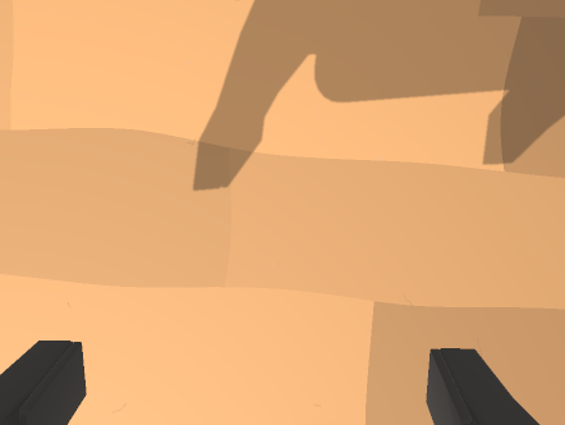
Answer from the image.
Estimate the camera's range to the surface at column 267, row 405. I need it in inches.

8.2

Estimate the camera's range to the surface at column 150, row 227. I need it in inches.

8.1

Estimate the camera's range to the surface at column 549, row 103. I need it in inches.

8.8

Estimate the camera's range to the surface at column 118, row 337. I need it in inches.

8.0

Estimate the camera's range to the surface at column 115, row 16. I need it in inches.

8.2

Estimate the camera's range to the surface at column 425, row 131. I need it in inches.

8.6

